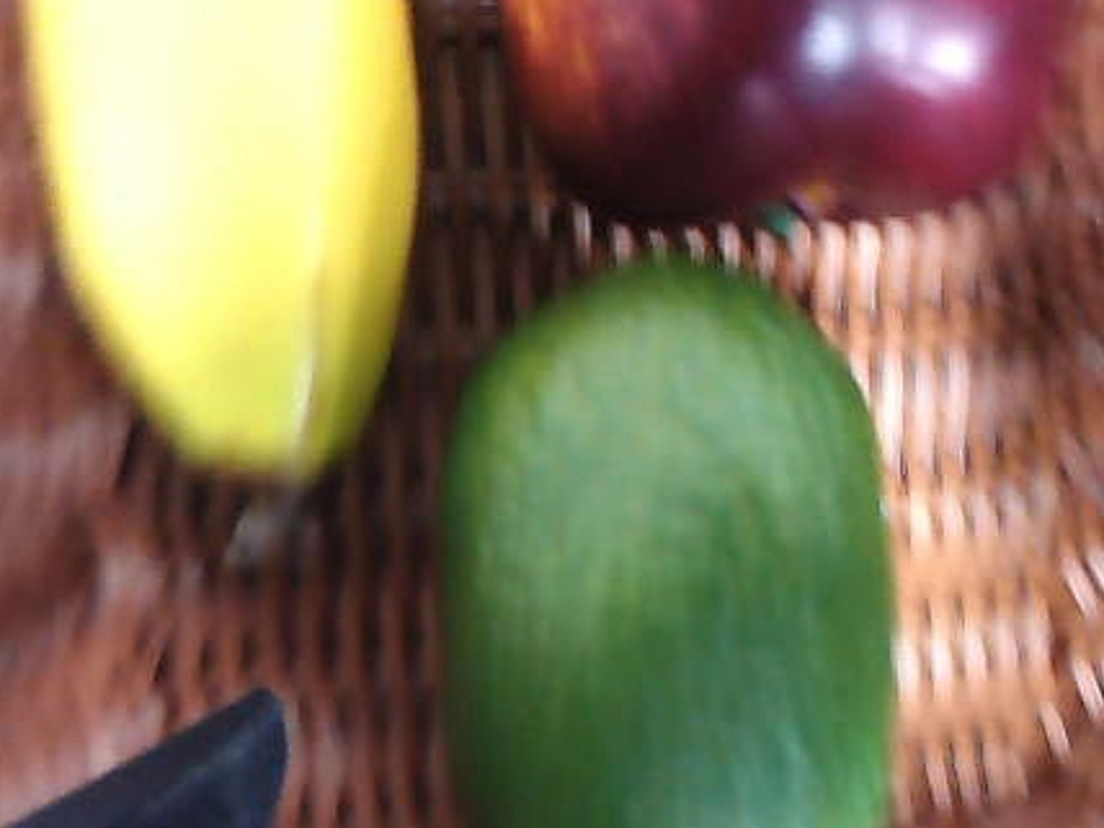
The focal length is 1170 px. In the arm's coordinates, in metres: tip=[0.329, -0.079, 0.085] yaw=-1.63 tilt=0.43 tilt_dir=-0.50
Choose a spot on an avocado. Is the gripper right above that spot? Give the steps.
Avocado: at (666, 615)
Going straight down, the gripper lands at: (732, 715)
Offset right in the image ≈ -0.007 m
Offset up in the image ≈ 0.011 m
Image right, in the arm's axes = (cos(yaw), sin(yaw)) = (cos(-1.63), sin(-1.63)) = (-0.059, -0.998)
Image up, in the arm's axes = (-sin(yaw), cos(yaw)) = (0.998, -0.059)
Move = offset right * image right + offset up * image up = -0.007 * (-0.059, -0.998) + 0.011 * (0.998, -0.059) = (0.011, 0.006) m
Goal = tip + move = (0.329, -0.079) + (0.011, 0.006) = (0.340, -0.073) m
Length of the move = sqrt(0.011^2 + 0.006^2) = 0.013 m
Lined up (within 0.02 m)? 0.013 < 0.02, so yes
